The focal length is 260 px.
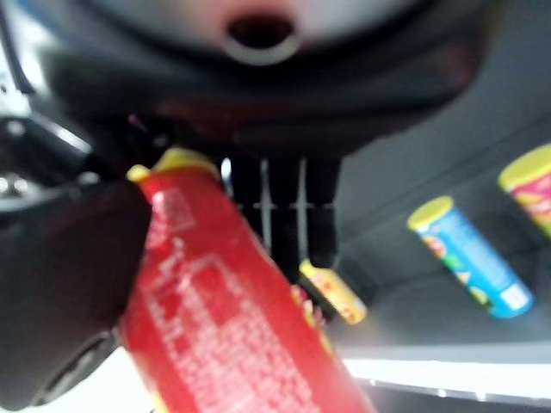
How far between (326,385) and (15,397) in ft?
0.262

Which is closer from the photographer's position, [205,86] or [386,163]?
[205,86]

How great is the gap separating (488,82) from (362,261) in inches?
18.35

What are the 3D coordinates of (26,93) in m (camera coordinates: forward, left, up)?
(0.062, 0.060, 0.030)

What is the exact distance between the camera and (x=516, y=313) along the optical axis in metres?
0.364

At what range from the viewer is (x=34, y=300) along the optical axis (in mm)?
60

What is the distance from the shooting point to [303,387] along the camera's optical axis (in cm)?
7.6

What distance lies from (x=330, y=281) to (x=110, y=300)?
2.011ft

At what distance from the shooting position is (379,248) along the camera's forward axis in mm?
641

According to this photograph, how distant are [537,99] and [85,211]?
1.694 ft

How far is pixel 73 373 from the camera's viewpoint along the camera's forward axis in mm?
84

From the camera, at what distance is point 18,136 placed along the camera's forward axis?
61 millimetres

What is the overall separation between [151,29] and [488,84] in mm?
488

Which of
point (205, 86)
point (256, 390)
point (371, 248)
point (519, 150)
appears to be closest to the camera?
point (205, 86)

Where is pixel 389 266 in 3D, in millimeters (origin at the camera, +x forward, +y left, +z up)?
(650, -290, -127)

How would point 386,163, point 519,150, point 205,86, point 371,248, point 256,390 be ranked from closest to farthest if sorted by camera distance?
1. point 205,86
2. point 256,390
3. point 519,150
4. point 386,163
5. point 371,248

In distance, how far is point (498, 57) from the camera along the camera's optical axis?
348mm

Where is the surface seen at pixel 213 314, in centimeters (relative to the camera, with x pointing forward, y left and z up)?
(7.6, 1.8, -2.9)

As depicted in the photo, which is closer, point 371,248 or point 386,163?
point 386,163

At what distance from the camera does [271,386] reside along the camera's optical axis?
2.92 inches

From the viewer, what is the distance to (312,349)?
8.2 centimetres

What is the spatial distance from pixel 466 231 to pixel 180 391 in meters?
0.409

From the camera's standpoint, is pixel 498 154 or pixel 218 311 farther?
pixel 498 154
